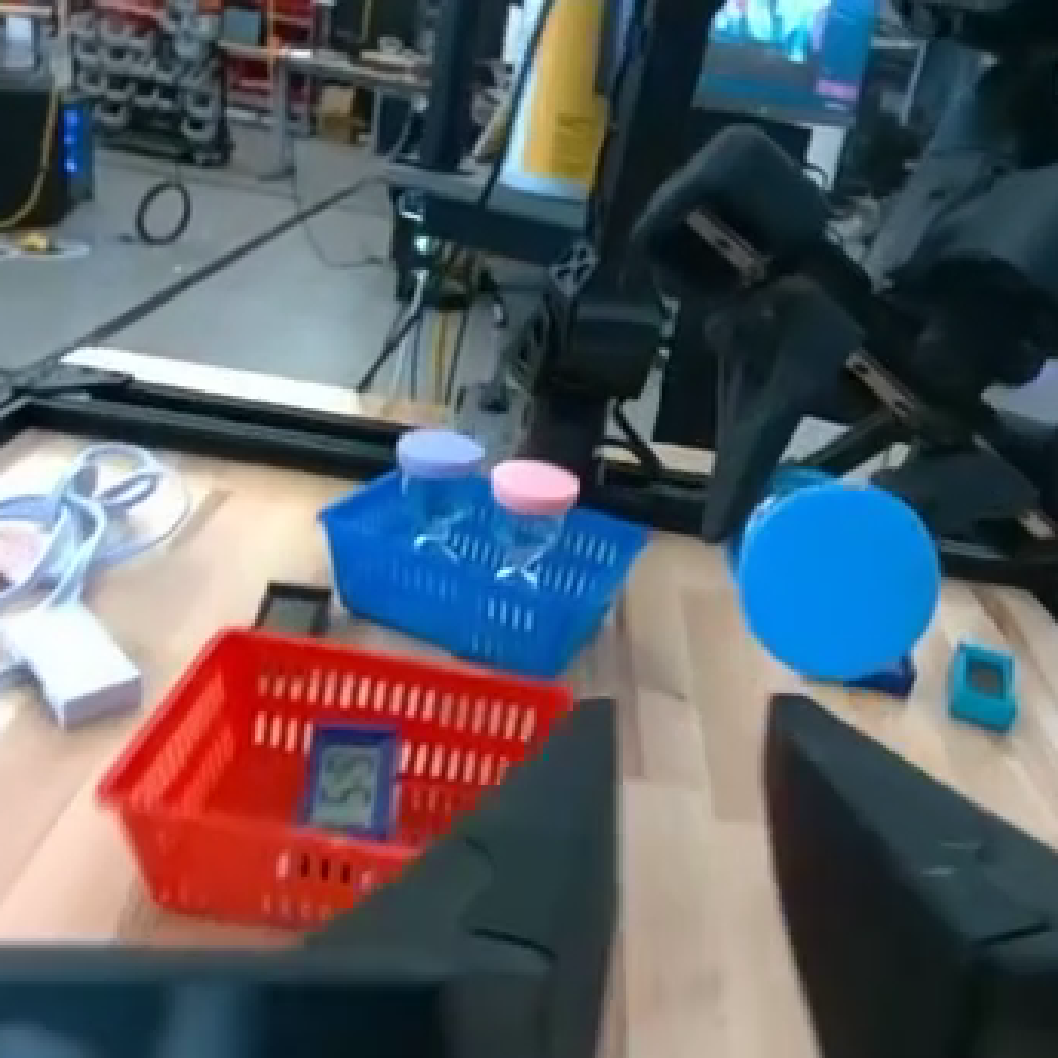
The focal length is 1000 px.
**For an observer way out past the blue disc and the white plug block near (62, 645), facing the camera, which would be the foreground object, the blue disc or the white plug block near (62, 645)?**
The white plug block.

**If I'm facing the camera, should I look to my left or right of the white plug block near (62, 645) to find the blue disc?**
Left.

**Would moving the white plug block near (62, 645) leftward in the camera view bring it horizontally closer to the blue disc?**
No.

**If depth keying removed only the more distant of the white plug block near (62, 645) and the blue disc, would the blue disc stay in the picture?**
Yes.

